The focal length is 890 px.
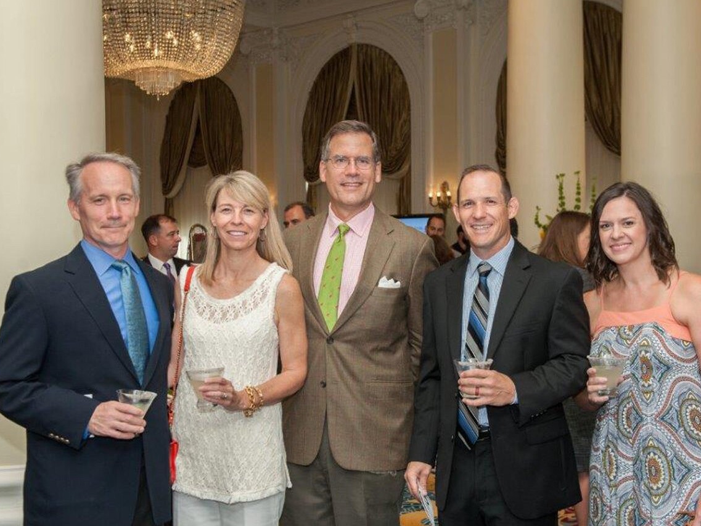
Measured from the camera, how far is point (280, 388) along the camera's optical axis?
2.82m

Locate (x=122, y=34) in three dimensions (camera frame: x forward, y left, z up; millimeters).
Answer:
(9377, 2375, 2389)

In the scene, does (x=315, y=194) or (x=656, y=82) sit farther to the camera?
(x=315, y=194)

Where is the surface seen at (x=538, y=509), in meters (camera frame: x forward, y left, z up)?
(2.78, -0.59, -0.77)

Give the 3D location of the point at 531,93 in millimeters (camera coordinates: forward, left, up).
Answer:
(7320, -1489, 1393)

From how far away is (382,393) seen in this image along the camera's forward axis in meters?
3.14

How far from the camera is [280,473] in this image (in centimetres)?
290

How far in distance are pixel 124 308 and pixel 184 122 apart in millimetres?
14582

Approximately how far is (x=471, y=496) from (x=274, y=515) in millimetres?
642

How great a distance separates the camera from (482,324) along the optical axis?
2909 millimetres

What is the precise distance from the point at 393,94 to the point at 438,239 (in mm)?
5355

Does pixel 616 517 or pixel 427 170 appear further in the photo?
pixel 427 170

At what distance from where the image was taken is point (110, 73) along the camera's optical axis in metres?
9.83

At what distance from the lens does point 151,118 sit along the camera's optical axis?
17239 mm

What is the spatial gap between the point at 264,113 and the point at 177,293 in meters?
12.8

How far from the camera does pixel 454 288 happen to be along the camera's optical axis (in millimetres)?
2983

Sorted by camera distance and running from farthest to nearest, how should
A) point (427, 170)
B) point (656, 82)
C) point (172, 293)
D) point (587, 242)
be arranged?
point (427, 170)
point (656, 82)
point (587, 242)
point (172, 293)

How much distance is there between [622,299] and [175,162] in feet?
47.6

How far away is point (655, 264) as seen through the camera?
2919 mm

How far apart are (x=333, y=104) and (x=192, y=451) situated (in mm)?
11978

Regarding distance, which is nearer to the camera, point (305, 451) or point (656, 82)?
point (305, 451)

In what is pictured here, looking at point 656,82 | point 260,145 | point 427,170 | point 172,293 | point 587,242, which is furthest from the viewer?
point 260,145

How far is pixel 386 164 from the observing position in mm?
13680
